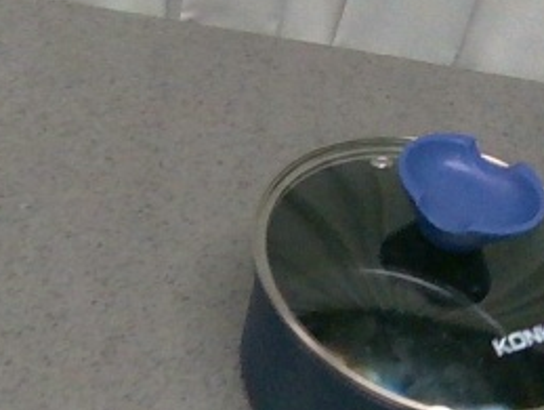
Seen from the camera, the point at (318, 95) lies at a depth of 62.8 centimeters.
The camera is separated from the point at (467, 26) by 68.1 centimeters.
Subtracting the depth of the point at (542, 345) from that of the point at (28, 19) gives 28.8 centimeters.
The distance between the lens and the point at (217, 55) is 64.6 centimeters.
